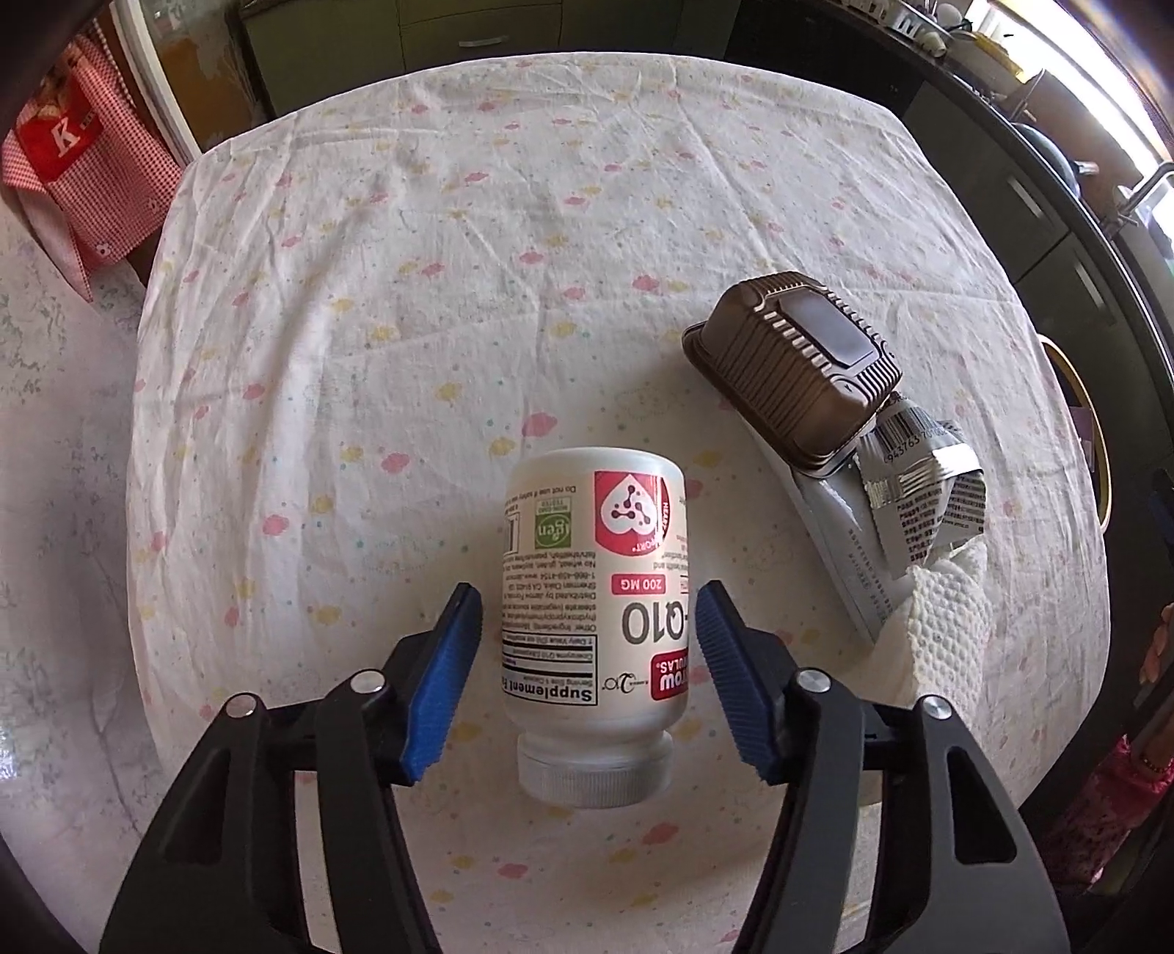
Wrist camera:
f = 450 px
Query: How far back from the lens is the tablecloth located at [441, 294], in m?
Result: 0.162 m
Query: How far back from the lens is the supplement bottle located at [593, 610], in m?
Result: 0.091 m
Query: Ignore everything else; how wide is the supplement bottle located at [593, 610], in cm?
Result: 4.4 cm
